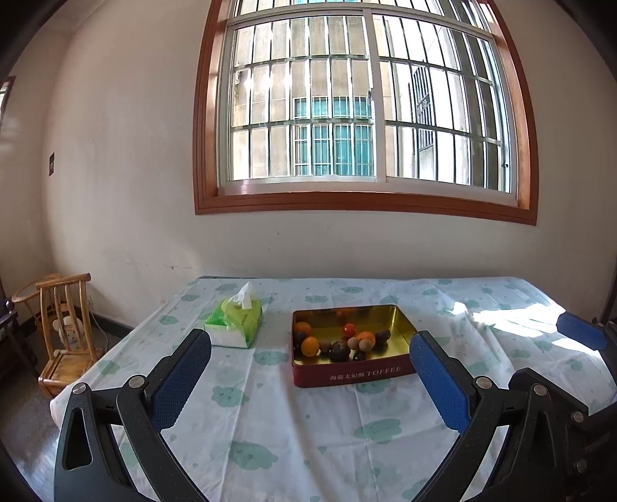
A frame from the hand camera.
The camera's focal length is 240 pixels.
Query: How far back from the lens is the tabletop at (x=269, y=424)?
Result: 27.6 cm.
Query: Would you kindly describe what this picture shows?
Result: A robot's dark grippers with blue pads reach over a table with a patterned cloth, where a green and white tissue pack sits beside an open red tin of small round items, with a barred window on the wall behind.
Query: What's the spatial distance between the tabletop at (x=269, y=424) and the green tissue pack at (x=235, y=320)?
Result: 22.6 cm.
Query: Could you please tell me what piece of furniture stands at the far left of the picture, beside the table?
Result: A wooden chair
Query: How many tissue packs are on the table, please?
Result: Just one
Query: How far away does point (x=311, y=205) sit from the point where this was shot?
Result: 84.4 cm.
